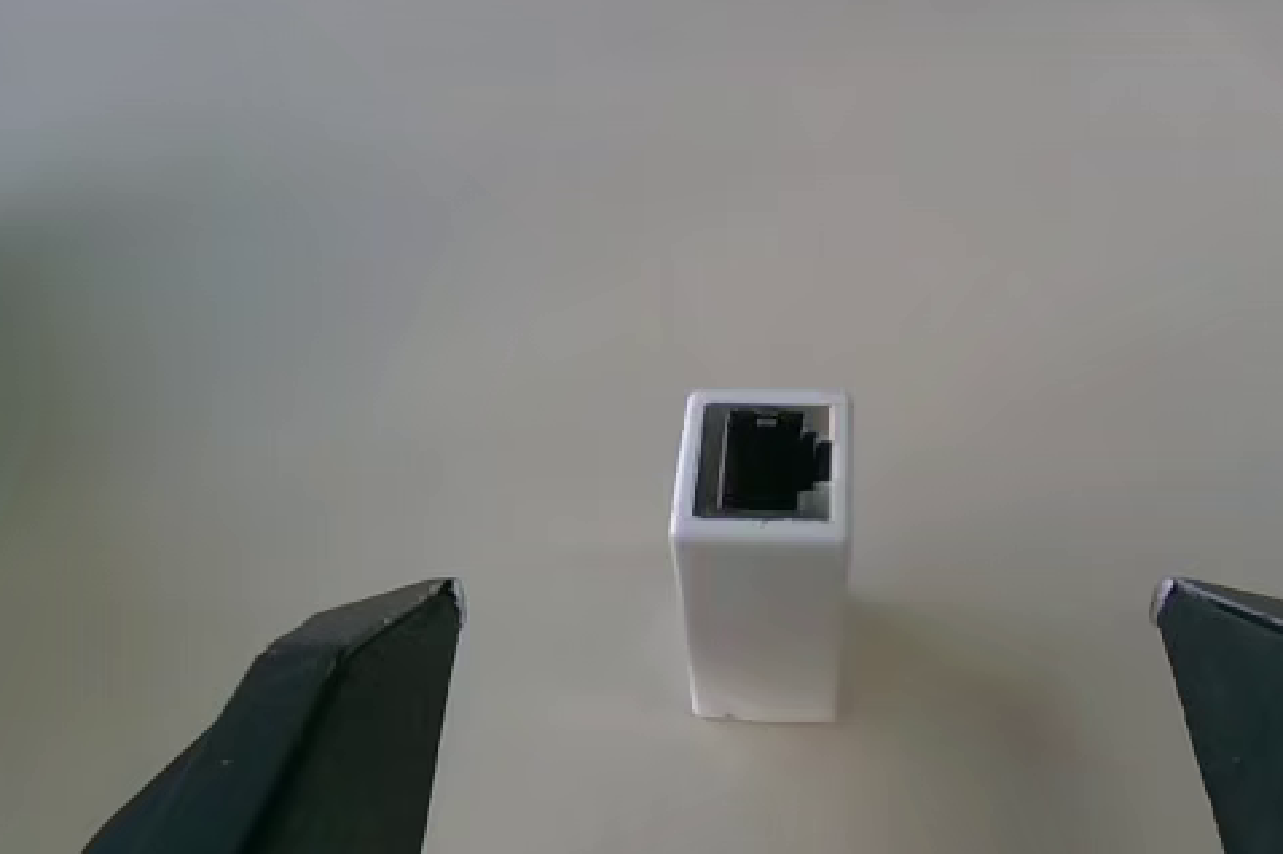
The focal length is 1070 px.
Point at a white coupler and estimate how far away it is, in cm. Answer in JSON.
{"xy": [766, 554], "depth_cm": 11.5}
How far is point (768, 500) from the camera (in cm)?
12.0
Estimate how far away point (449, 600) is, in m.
0.100
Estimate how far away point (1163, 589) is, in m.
0.103
